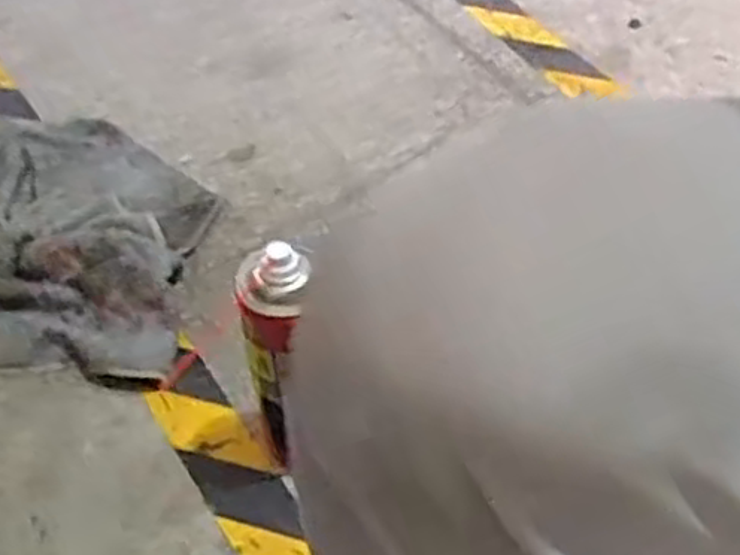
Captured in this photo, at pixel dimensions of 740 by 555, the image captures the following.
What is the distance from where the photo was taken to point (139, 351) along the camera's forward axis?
83.3cm

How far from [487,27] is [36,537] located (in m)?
0.766

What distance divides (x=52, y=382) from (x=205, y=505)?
0.187m

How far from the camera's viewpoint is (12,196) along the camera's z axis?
967 mm

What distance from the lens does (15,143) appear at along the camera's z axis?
1015mm

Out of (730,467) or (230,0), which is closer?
(730,467)

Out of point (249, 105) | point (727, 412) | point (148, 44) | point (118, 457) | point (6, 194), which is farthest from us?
point (148, 44)

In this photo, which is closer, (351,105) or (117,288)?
(117,288)

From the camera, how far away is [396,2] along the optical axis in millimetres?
1239

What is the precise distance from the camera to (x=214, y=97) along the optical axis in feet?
3.461

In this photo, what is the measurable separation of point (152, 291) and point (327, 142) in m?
0.266

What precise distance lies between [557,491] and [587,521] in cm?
1.4

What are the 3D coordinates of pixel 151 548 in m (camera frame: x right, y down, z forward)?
(-0.162, 0.201, 0.739)

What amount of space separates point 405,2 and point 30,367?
0.659 m

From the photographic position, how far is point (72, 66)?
3.743ft

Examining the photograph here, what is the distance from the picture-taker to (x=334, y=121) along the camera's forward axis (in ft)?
3.494

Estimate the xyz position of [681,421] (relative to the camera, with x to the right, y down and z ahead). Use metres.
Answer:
(0.071, 0.033, 0.224)

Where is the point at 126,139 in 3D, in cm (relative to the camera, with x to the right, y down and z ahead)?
(-25.3, -14.3, 103.4)

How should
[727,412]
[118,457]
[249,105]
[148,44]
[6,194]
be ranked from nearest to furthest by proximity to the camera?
[727,412]
[118,457]
[6,194]
[249,105]
[148,44]

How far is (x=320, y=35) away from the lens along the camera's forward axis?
1182mm

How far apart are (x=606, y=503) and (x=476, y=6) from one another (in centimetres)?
106.2

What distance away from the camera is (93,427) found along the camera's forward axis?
0.822 meters
